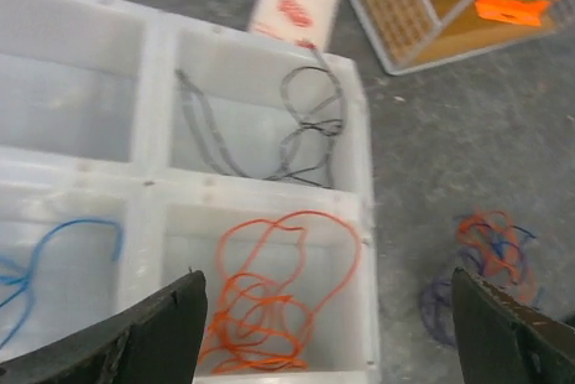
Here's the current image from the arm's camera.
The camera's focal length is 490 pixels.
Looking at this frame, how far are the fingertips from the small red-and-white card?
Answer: around 13.5 inches
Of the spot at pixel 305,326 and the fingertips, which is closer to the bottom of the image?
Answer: the spot at pixel 305,326
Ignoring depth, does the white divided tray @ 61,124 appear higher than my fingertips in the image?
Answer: yes
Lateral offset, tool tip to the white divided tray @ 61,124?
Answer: left: 7.5 inches
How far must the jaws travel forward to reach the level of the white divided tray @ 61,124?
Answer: around 7.5 inches
